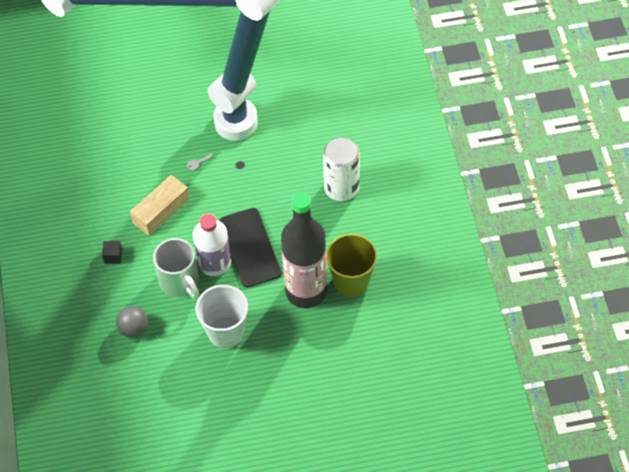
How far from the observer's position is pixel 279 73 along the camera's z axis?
288.7cm

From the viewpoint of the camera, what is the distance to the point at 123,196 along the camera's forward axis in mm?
2742

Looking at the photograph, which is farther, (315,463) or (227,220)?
(227,220)

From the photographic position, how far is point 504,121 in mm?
3670

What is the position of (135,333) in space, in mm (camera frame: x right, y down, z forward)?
(-316, 172, 2549)

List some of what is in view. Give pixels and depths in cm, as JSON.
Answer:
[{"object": "cup", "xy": [222, 315], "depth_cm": 259.0}, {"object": "bottle", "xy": [211, 246], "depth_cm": 256.0}]

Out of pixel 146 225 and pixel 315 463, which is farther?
pixel 146 225

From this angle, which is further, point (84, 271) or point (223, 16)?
point (223, 16)

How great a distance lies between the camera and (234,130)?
2.77 meters

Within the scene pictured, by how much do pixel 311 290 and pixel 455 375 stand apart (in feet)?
0.96

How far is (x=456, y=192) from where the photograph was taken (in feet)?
8.95

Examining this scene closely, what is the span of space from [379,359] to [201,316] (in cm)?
32.2

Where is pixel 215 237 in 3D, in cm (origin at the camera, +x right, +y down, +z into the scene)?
(-17.4, 0.3, 255.6)

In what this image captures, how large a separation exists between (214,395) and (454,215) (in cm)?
56.7

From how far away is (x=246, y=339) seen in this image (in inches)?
101.40

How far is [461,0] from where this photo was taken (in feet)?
12.74

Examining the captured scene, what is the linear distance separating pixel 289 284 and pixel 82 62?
70.5 centimetres

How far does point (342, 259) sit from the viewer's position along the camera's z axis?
2.62 metres
